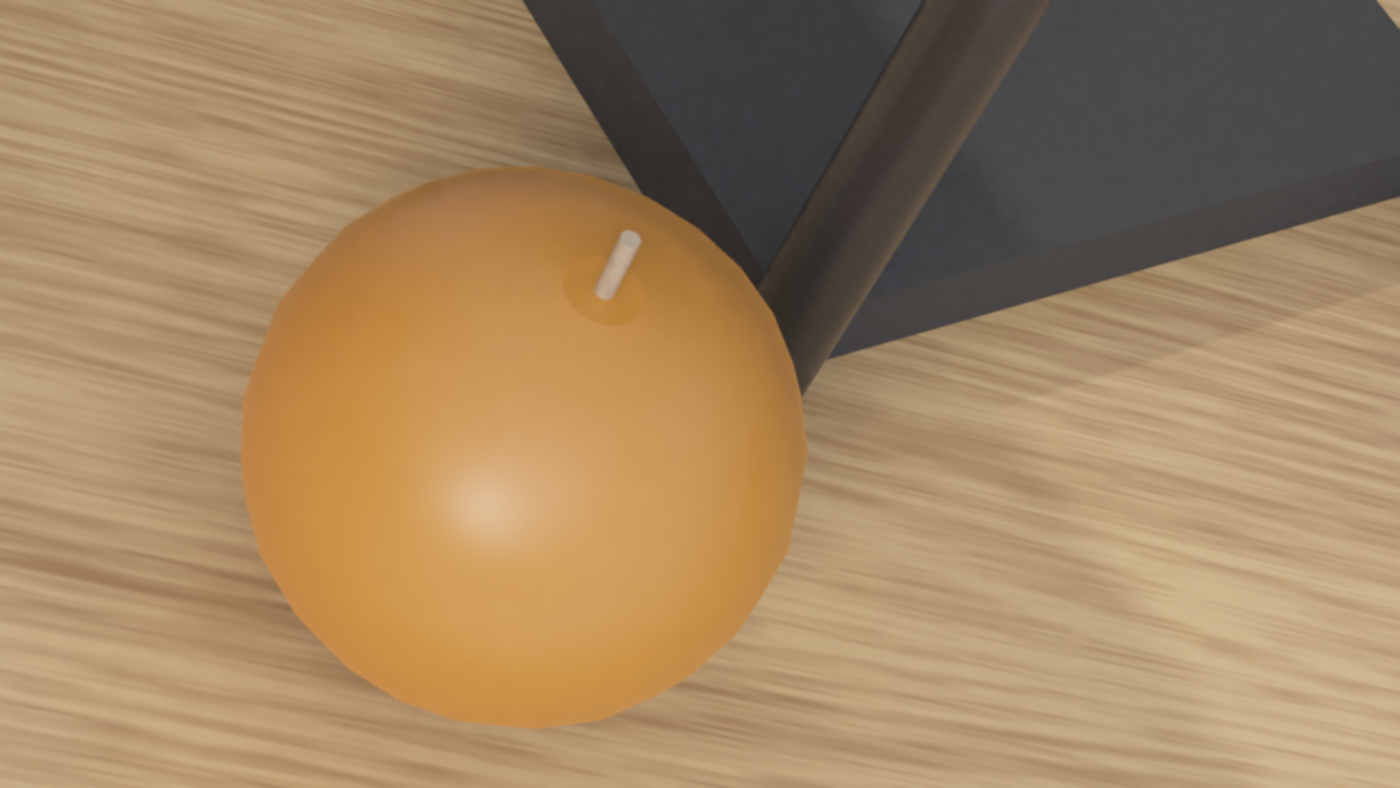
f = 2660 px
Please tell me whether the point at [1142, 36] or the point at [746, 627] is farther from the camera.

the point at [1142, 36]

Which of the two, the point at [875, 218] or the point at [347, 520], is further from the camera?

the point at [875, 218]

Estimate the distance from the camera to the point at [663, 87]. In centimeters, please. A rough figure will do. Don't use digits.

forty-two centimetres

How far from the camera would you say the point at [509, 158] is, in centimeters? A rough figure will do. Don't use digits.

forty-two centimetres

